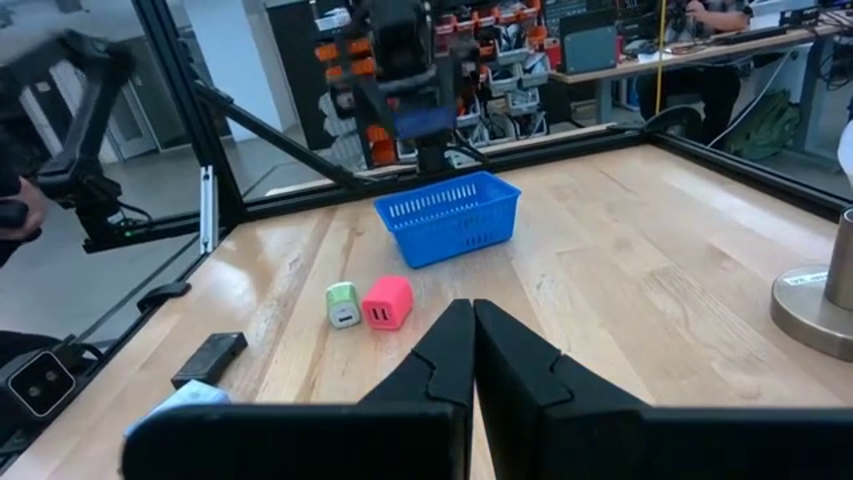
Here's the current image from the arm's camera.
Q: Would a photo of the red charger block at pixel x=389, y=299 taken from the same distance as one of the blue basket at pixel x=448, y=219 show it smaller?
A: yes
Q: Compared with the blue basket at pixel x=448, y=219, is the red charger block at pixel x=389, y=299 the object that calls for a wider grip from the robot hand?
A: no
